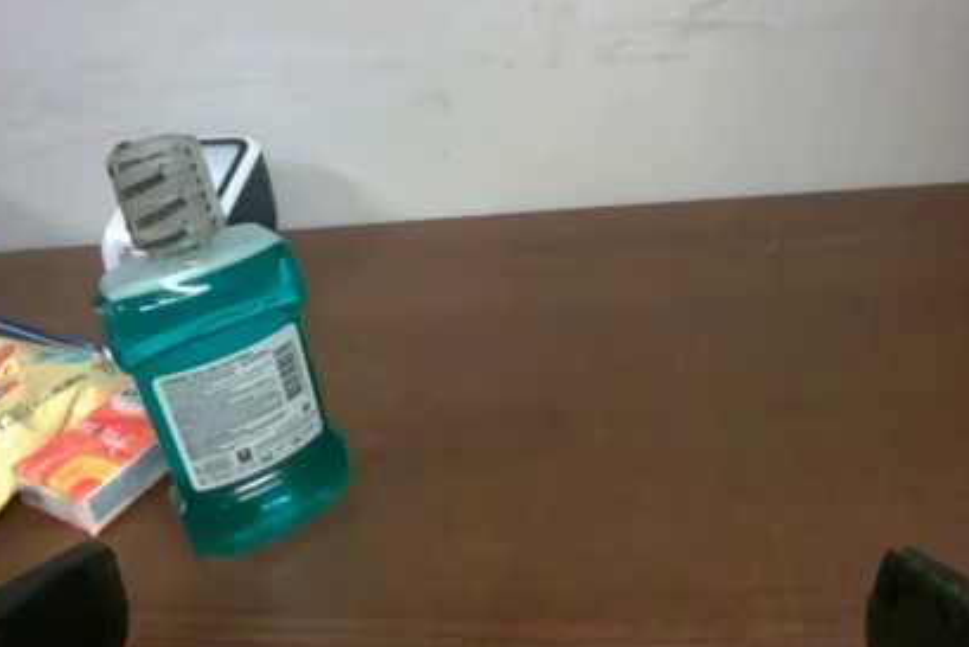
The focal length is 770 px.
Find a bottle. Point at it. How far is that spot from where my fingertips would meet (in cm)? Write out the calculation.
Where the fingertips would meet: at (491, 586), depth ≈ 9.5 cm
Bottle: at (197, 306), depth ≈ 27.9 cm
Ahead = object depth - fingertip depth = 27.9 - 9.5 = 18.4 cm
Right of the fingertips ≈ -10.7 cm
Down from the fingertips ≈ -3.4 cm
Straight-line distance = √(ahead² + right² + down²) = √(18.4² + (-10.7)² + (-3.4)²) = 21.6 cm
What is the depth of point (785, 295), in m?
0.479
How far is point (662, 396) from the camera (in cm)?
40.2
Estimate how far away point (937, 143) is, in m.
0.586
